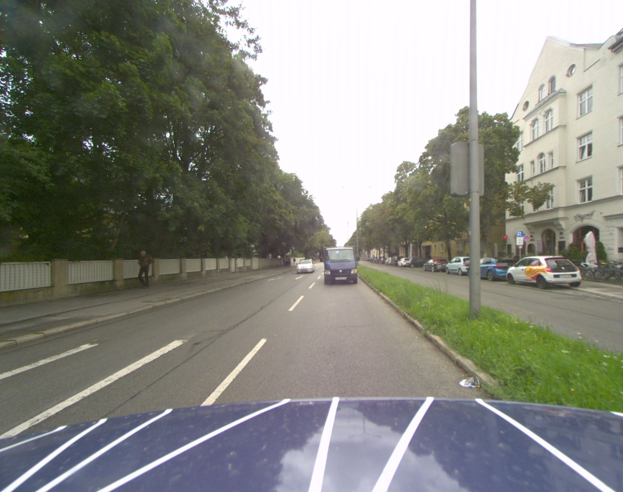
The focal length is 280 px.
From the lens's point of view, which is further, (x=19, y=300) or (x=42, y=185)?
(x=19, y=300)

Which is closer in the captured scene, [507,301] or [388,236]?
[507,301]

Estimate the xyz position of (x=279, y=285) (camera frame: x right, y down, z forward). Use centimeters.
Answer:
(-193, 249, 1773)

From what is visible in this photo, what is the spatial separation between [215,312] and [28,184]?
725 centimetres

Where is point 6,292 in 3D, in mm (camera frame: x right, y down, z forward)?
(-9618, 1496, 9763)

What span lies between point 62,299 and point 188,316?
6.09m

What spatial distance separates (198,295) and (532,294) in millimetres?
15208

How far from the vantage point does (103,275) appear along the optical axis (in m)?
13.4

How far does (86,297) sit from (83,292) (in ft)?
0.79

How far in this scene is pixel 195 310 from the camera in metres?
9.77

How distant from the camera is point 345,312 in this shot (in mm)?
8324

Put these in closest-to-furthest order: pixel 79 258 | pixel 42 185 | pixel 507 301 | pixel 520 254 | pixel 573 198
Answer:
1. pixel 42 185
2. pixel 507 301
3. pixel 79 258
4. pixel 573 198
5. pixel 520 254

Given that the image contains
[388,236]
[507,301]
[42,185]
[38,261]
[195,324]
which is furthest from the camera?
[388,236]

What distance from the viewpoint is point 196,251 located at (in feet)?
72.6

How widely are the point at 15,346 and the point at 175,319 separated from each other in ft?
10.2

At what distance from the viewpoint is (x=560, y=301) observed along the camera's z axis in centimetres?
928

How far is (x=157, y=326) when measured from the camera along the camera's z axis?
7732 millimetres

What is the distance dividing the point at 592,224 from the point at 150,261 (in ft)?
98.7

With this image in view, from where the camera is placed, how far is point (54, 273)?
11127mm

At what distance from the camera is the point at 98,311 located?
9828 mm

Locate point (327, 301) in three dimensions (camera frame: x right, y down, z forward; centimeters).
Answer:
(64, 210, 1046)

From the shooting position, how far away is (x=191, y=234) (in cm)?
1974

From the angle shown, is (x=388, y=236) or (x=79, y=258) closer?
(x=79, y=258)
